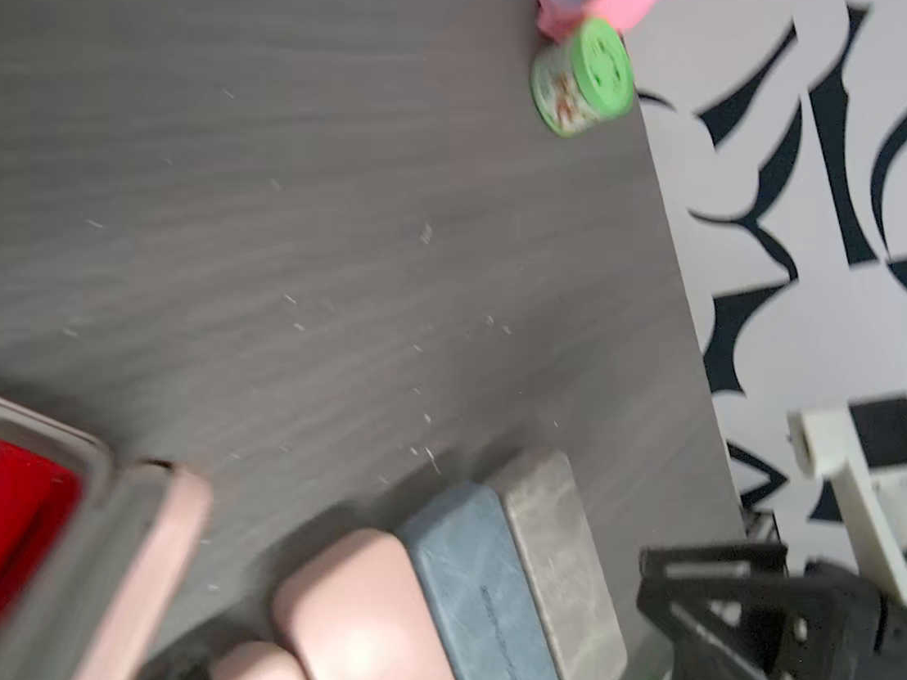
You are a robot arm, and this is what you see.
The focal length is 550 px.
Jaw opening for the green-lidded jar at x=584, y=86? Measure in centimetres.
I'd say 8.1cm.

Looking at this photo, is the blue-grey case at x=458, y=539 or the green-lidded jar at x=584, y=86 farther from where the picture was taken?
The green-lidded jar.

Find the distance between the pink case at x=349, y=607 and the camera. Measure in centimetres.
Close to 26.0cm.

